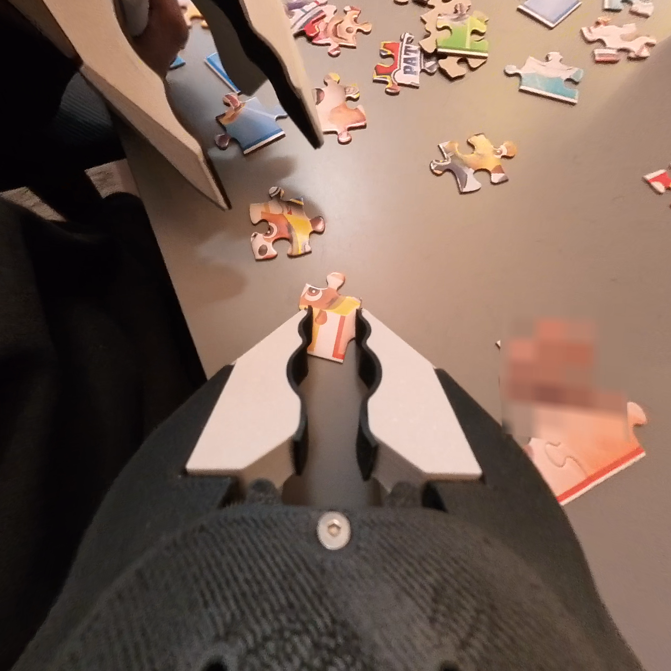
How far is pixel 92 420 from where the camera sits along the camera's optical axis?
0.138 metres

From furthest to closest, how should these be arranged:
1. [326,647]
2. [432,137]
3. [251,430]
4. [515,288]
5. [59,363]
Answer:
[432,137] → [515,288] → [59,363] → [251,430] → [326,647]

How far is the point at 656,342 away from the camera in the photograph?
5.93 inches

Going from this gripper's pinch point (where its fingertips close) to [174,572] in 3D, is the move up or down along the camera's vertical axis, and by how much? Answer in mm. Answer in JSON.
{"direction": "down", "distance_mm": 52}

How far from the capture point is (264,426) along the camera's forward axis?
2.89 inches

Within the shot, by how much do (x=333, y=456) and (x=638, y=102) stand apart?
0.997ft

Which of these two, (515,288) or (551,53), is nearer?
(515,288)

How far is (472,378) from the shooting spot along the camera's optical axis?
14.8 centimetres

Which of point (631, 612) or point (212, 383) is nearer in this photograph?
point (212, 383)

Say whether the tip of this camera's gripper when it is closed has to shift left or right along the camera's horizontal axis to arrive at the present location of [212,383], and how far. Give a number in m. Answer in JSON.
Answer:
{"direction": "left", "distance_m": 0.038}

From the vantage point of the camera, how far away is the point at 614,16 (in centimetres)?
21.1

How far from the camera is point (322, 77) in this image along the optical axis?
200 mm

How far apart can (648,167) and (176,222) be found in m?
0.298

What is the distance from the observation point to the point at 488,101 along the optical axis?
193mm

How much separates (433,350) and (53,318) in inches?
7.81

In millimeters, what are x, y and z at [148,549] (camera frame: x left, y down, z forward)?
(33, 38, 50)

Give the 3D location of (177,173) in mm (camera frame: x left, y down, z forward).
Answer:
(102, -104, 181)

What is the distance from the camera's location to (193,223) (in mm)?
172

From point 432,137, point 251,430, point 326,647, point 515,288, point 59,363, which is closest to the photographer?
point 326,647

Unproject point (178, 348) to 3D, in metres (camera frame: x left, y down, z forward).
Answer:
(0.097, 0.008, 0.174)

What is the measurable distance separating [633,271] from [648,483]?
0.113m

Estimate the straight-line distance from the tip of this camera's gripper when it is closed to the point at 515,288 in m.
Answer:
0.103

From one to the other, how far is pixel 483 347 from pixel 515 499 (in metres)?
0.106

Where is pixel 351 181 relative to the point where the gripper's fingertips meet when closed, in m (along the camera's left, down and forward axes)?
(-0.010, -0.083, 0.026)

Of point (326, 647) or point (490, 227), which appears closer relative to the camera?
point (326, 647)

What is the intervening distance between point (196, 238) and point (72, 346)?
8.6 cm

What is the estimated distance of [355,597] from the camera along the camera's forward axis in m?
0.042
